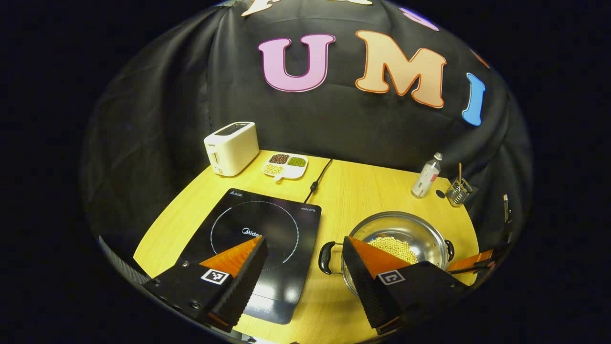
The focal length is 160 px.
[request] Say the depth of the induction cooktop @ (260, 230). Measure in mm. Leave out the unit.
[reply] 294
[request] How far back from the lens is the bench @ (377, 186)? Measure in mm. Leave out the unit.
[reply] 493
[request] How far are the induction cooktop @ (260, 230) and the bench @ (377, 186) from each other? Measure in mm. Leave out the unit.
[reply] 410
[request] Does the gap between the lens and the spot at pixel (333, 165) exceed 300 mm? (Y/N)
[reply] Y
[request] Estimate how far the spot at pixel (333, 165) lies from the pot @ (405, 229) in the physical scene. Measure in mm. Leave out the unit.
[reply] 393
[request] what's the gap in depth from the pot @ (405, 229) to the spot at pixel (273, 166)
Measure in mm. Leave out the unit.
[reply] 259
